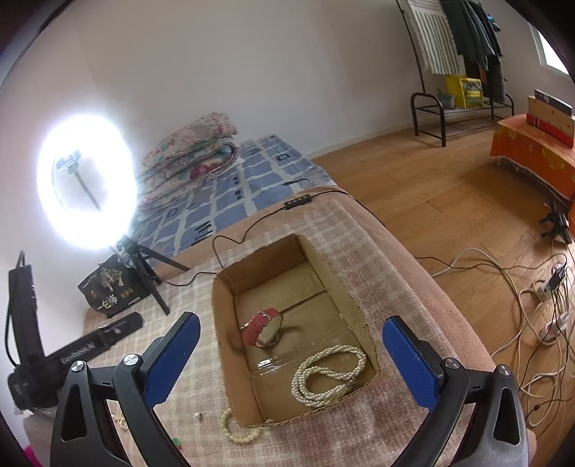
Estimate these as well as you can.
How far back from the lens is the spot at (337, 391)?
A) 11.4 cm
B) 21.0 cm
B
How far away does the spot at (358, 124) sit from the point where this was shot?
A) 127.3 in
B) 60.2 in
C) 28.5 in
B
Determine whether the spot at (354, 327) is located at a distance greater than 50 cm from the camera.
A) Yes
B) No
B
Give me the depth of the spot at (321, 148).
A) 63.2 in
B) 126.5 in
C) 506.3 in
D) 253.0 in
A
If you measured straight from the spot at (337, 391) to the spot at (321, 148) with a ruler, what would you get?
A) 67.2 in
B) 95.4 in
A
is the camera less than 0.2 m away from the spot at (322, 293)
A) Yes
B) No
B
